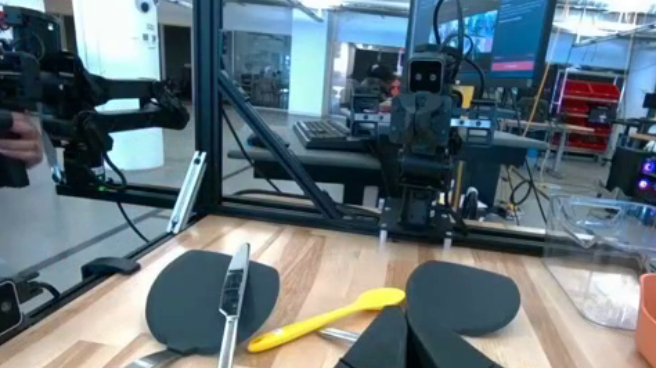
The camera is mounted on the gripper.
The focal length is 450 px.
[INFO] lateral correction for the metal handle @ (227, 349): Left
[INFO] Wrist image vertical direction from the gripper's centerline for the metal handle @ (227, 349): Down
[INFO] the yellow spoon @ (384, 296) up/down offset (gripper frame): Down by 180 mm
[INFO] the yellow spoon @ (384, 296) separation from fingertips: 415 mm
